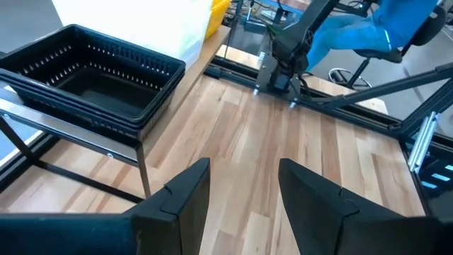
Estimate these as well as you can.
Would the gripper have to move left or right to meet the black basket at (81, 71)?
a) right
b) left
b
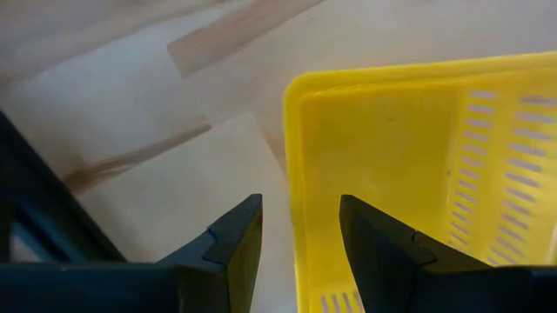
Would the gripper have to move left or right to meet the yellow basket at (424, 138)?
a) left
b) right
b
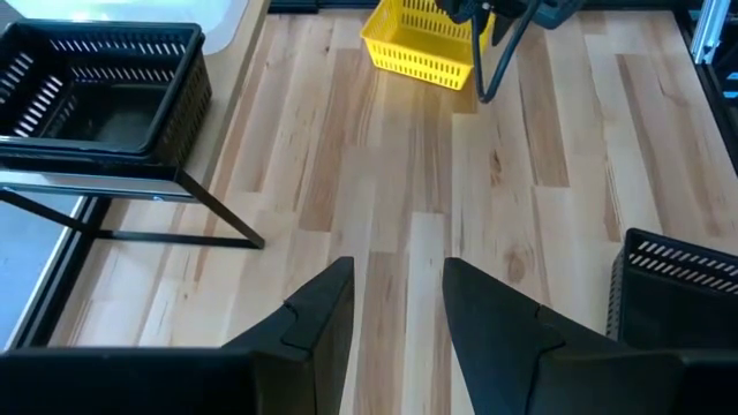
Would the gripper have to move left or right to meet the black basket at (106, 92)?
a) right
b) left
b
